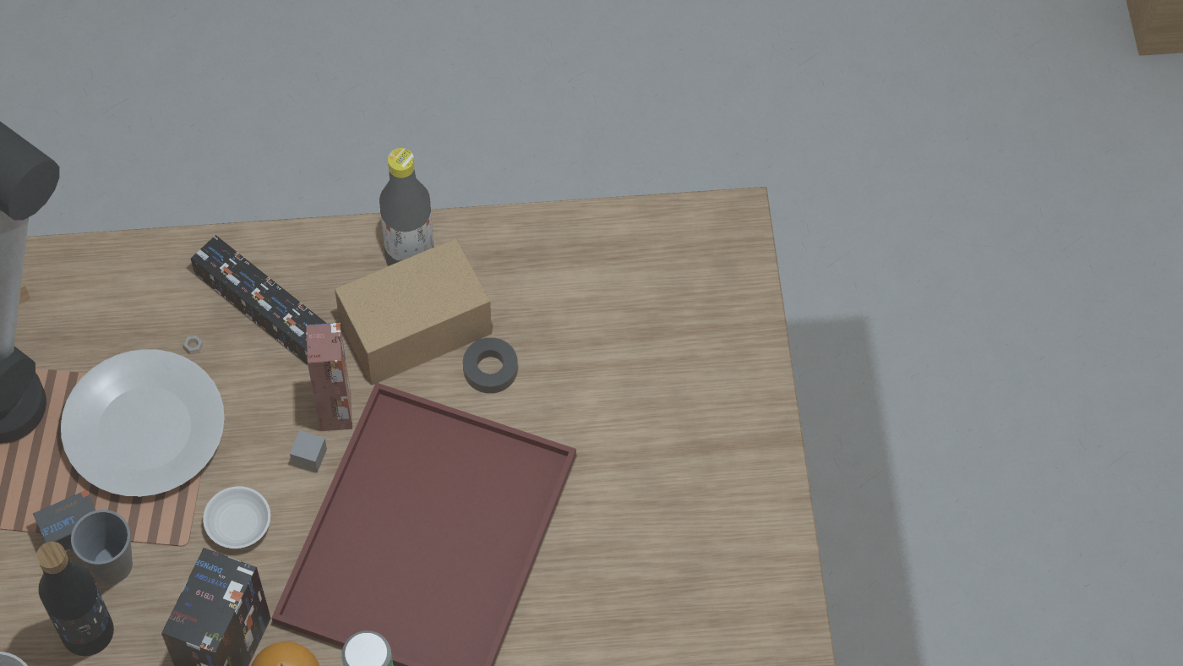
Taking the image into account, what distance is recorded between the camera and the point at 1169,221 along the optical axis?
3998 millimetres

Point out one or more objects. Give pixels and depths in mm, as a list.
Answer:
- bottle (405, 210): 2794 mm
- nut (193, 349): 2866 mm

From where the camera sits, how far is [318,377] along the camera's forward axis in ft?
8.871

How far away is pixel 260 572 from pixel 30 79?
1615 mm

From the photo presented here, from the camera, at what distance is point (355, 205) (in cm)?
397.8

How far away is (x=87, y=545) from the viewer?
2717mm

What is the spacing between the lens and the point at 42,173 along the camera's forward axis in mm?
2507

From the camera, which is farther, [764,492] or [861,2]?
[861,2]

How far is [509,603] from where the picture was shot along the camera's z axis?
271.9 centimetres

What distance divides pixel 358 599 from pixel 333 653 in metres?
0.069

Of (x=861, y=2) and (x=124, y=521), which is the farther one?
(x=861, y=2)

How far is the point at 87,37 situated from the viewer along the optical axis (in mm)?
4120

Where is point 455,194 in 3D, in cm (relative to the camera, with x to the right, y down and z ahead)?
(-22.8, -23.1, 399.2)

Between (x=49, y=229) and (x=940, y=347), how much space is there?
1.480 metres

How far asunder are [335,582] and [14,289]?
492 millimetres

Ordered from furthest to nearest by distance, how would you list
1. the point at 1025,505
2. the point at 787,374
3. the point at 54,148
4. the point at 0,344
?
the point at 54,148 > the point at 1025,505 > the point at 787,374 > the point at 0,344

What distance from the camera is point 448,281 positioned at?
2831 millimetres

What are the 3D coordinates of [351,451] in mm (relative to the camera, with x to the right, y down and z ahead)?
(-282, 139, 2801)
